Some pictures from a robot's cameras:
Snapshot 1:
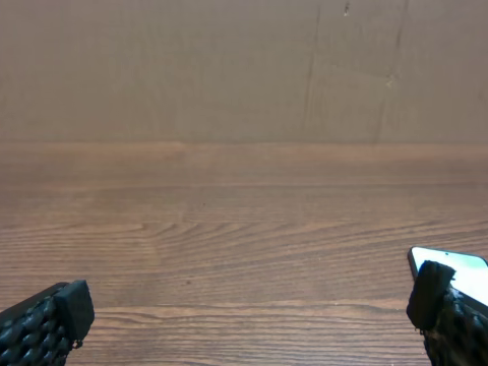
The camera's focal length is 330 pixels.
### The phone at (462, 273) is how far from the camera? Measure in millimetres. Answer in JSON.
{"result_mm": 327}

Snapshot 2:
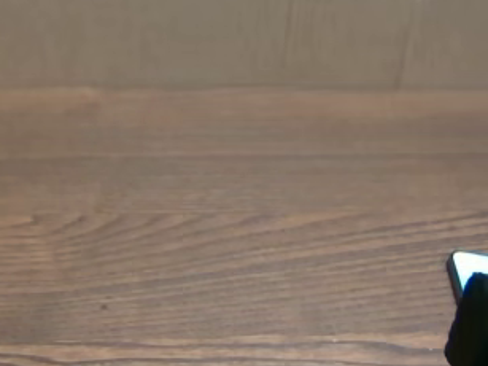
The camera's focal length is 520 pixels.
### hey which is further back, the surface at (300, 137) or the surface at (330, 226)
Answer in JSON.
{"result": "surface at (300, 137)"}

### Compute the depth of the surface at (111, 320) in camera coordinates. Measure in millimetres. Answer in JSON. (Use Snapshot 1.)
{"result_mm": 277}

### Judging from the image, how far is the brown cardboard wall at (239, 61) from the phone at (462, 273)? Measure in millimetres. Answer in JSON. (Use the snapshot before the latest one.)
{"result_mm": 437}

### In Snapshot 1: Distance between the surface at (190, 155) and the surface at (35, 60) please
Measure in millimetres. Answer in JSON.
{"result_mm": 301}

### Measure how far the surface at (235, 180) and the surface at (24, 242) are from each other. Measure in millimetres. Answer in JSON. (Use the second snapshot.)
{"result_mm": 180}

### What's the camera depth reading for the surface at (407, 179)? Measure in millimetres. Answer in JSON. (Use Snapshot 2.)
{"result_mm": 474}

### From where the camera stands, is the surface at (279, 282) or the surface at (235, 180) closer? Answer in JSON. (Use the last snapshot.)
{"result": "surface at (279, 282)"}

